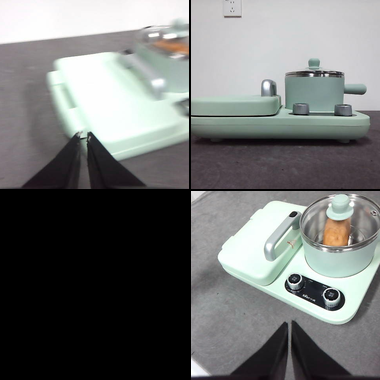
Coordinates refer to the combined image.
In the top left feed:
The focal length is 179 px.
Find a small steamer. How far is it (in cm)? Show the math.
Location: (171, 67)
Edge pixels: (124, 50), (155, 149)
Size in pixels = √((155 − 124)² + (149 − 50)²) = 104 px
Real size ≈ 20.6 cm
Depth = focal length × real size ÷ size in pixels = 179 × 20.6 ÷ 104 = 35.5 cm
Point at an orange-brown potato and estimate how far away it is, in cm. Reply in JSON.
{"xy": [175, 47], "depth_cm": 37.9}
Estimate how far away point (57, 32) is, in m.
0.718
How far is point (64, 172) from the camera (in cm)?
7.6
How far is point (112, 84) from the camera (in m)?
0.352
